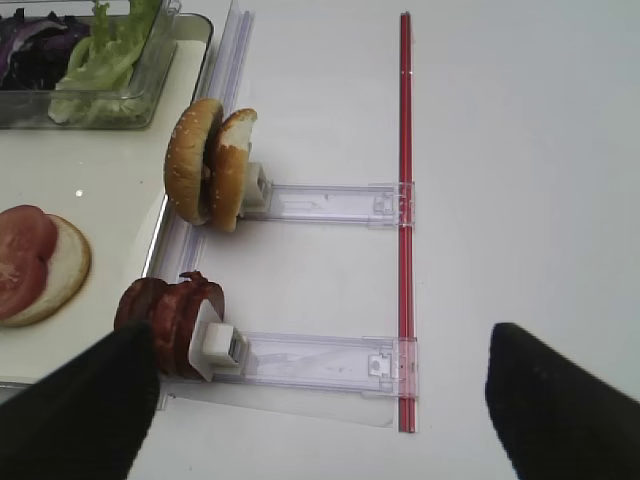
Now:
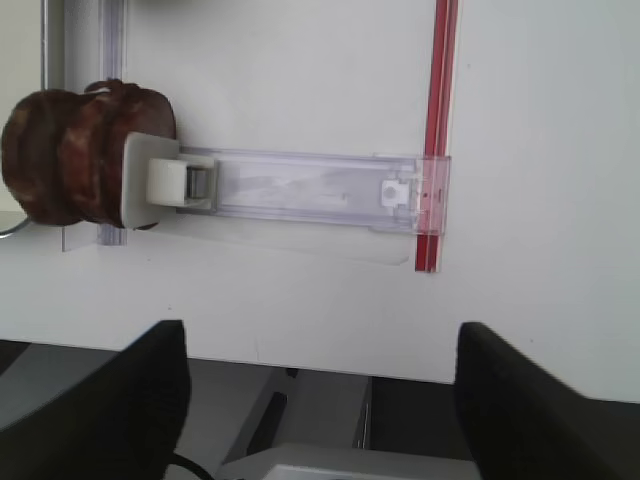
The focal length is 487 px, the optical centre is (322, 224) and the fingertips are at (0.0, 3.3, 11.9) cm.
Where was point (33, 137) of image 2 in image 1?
[140, 301]
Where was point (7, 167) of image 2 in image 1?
[120, 315]
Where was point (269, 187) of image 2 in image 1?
[285, 361]
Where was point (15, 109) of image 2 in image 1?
[134, 282]
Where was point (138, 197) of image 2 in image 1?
[199, 347]
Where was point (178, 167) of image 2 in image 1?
[228, 327]
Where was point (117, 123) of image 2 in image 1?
[196, 294]
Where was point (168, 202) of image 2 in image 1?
[218, 353]
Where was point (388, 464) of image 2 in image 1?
out of view
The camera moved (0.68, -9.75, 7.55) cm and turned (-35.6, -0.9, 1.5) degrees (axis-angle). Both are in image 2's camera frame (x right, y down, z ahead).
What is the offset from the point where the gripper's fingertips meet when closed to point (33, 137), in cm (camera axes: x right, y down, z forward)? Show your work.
Match in image 1: (140, 301)
Lens distortion: small
With the camera's turn undone = (140, 301) rotated by (35.6, 0.9, -1.5) degrees = (129, -14)
Shift in y = -14 - 137 = -151 px
Pixels from centre = -14 - 224 = -238 px
Depth = (focal length · move down - pixels from centre · move ahead) / shift = (487 · (-9.75) - (-238) · 7.55) / (-151) = (-4748.25 - (-1796.9)) / (-151) = -2951.35 / (-151) = 19.5 cm
Right of the camera ≈ -11.4 cm
Down from the camera ≈ -3.5 cm
From the fingertips = (right, down, depth) - fingertips = (-11.4, -3.5, 19.5) - (0.0, 3.3, 11.9) = (-11.4, -6.8, 7.6) cm
Between the fingers? no
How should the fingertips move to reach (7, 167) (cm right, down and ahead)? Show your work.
Match in image 1: (120, 315)
Lens distortion: small
With the camera's turn undone = (120, 315) rotated by (35.6, 0.9, -1.5) degrees = (112, 3)
Shift in y = 3 - 167 = -164 px
Pixels from centre = 3 - 224 = -221 px
Depth = (focal length · move down - pixels from centre · move ahead) / shift = (487 · (-9.75) - (-221) · 7.55) / (-164) = (-4748.25 - (-1668.55)) / (-164) = -3079.7 / (-164) = 18.8 cm
Right of the camera ≈ -12.0 cm
Down from the camera ≈ -2.2 cm
From the fingertips = (right, down, depth) - fingertips = (-12.0, -2.2, 18.8) - (0.0, 3.3, 11.9) = (-12.0, -5.5, 6.9) cm
Between the fingers? no
